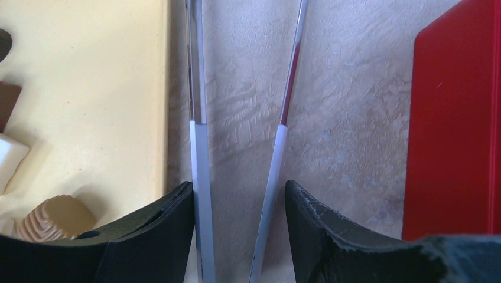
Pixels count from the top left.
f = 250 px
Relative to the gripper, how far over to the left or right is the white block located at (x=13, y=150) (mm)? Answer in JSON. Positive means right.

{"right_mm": -124}

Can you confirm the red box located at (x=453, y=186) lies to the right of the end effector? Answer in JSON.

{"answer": true}

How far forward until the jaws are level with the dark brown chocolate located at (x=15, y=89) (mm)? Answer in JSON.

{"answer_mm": 43}

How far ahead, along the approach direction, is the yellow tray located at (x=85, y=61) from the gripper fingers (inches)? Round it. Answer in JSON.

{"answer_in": 2}

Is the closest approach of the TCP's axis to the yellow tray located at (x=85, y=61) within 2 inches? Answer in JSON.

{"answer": false}

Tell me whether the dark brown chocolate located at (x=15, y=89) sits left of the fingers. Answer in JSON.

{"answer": true}

